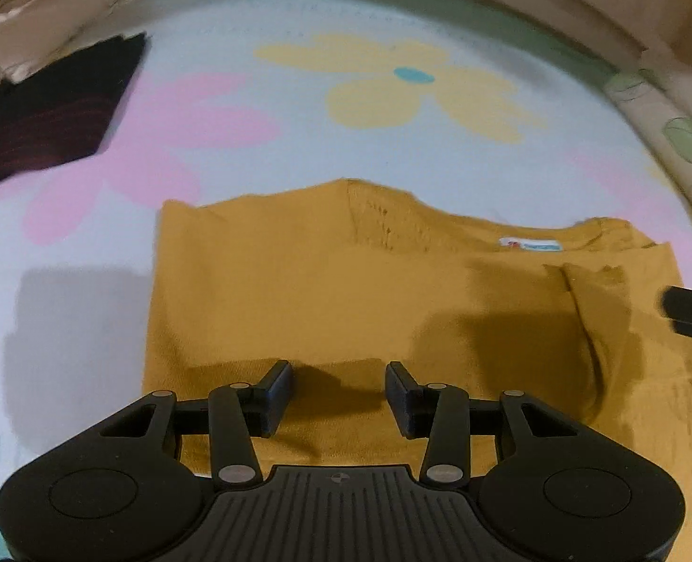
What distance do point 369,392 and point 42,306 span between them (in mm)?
187

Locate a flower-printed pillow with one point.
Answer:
[675, 130]

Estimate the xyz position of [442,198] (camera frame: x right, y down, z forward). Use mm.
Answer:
(69, -59, 245)

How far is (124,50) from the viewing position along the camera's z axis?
0.28m

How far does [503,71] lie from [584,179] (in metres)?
0.24

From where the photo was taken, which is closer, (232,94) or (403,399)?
(403,399)

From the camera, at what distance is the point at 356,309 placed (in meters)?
0.17

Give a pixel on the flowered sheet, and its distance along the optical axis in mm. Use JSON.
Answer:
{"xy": [296, 130], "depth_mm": 255}

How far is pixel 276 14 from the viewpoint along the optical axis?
1.304 ft

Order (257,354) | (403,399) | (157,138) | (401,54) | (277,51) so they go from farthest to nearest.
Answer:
(401,54) > (277,51) > (157,138) > (257,354) > (403,399)

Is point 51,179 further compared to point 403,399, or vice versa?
point 51,179

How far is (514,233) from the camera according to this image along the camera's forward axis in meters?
0.24

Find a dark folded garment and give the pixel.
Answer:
[45,115]

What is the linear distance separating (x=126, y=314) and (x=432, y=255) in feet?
0.56

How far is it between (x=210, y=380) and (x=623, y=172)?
53.8 cm

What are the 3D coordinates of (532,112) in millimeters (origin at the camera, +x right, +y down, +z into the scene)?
(240, -220, 374)

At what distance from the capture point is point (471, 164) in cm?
27.6

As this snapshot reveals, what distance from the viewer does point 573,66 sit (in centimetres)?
59.6

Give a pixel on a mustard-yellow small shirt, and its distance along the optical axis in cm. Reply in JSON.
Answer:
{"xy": [324, 285], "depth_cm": 17.7}

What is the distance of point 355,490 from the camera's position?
5.7cm

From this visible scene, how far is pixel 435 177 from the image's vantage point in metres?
0.26
